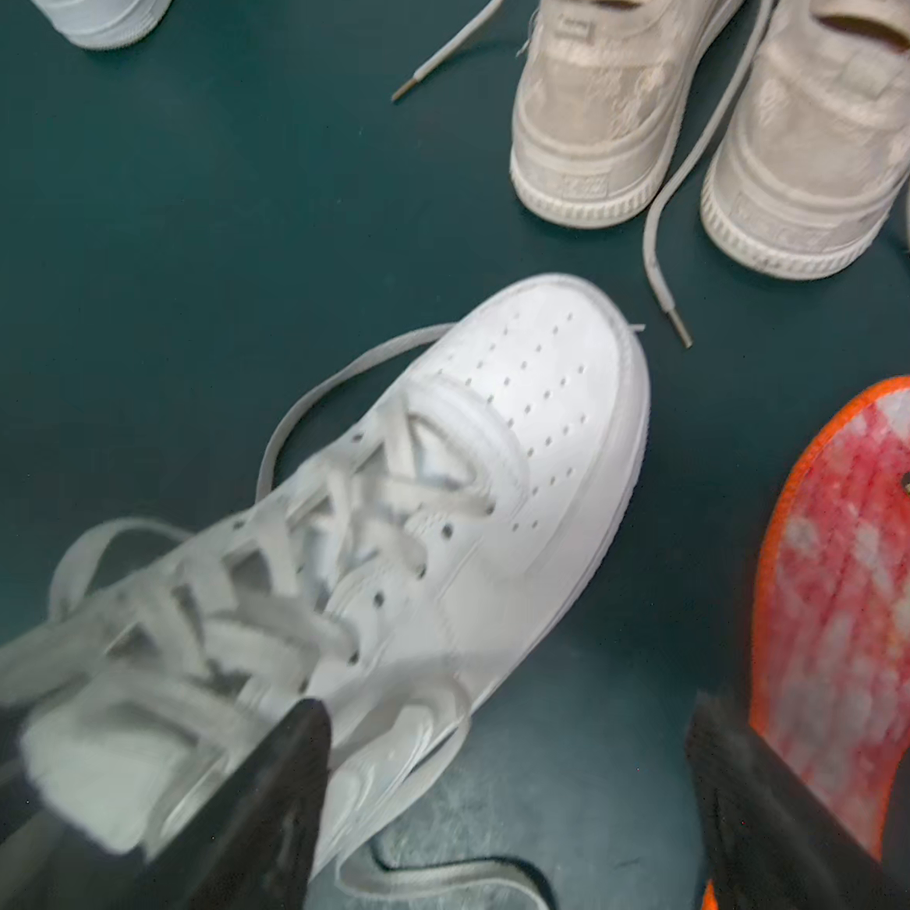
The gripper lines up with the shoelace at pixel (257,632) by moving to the left.
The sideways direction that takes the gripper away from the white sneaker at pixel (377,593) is right.
